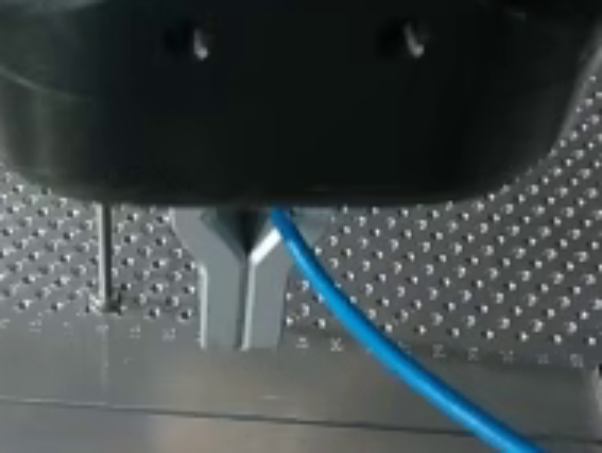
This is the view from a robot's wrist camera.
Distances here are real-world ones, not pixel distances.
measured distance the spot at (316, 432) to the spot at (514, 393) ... 0.119 m
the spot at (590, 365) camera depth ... 0.596 m
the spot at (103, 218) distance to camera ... 0.537 m
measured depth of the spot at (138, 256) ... 0.609 m
